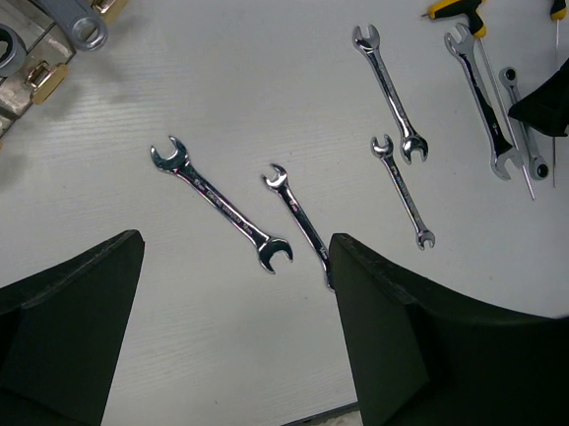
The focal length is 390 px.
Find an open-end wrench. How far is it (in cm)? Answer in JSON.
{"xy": [384, 152], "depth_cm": 40.3}
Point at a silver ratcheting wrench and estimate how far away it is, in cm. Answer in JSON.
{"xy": [82, 25], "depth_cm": 26.2}
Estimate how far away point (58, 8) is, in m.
0.264
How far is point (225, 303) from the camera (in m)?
0.367
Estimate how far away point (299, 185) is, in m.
0.383
